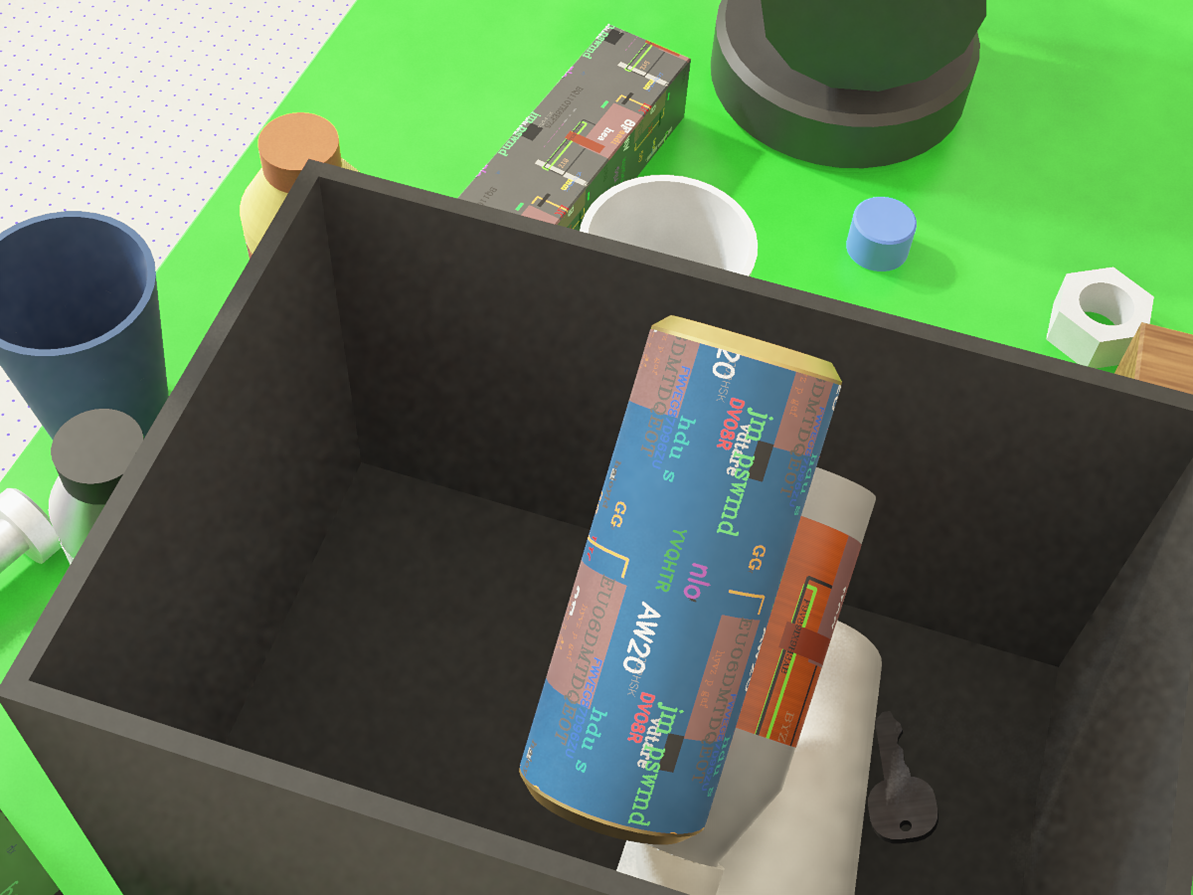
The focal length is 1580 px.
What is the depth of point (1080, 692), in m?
0.55
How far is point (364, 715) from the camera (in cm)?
58.3
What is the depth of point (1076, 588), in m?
0.56
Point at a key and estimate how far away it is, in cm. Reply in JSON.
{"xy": [900, 792], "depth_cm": 52.4}
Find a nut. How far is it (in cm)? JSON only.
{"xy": [1106, 301], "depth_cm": 70.2}
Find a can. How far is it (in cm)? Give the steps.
Location: (677, 581)
Opposite edges: (602, 834), (751, 338)
Span in the image = sqrt((751 - 602)**2 + (834 - 338)**2) = 518 px
Physical span ~ 13.3 cm
Distance = focal length * physical span / span in the image = 1580 * 13.3 / 518 = 40.6 cm
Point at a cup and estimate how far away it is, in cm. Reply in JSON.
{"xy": [77, 303], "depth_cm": 63.3}
